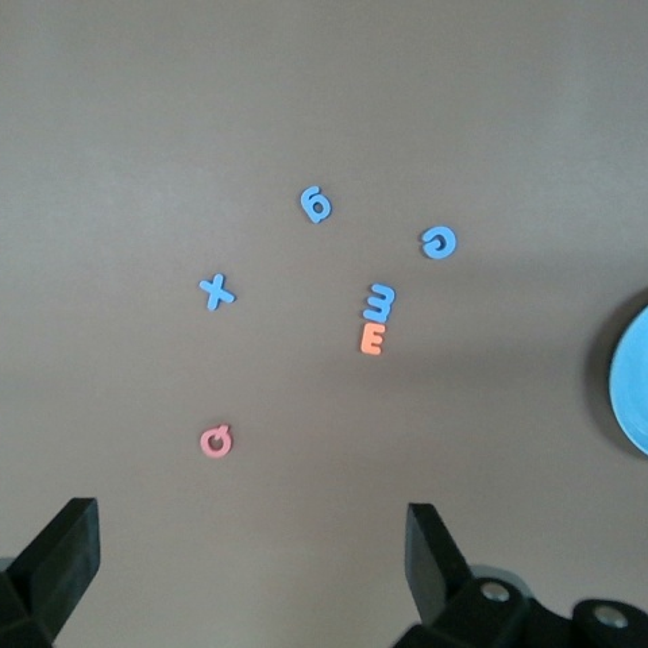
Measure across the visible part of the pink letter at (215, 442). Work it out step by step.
Actual span ≈ 3.6 cm
Edge pixels: (201, 449), (231, 436)
Span in the image = √((231 - 201)² + (449 - 436)²) = 33 px
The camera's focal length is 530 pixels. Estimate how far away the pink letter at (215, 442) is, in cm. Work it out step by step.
Depth = focal length · actual span / span in the image = 530 · 3.6 / 33 = 57.8 cm
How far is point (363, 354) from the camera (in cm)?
55.0
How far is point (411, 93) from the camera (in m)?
0.50
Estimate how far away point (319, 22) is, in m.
0.49
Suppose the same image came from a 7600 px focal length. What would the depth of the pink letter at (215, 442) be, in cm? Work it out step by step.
Depth = focal length · actual span / span in the image = 7600 · 3.6 / 33 = 829.1 cm
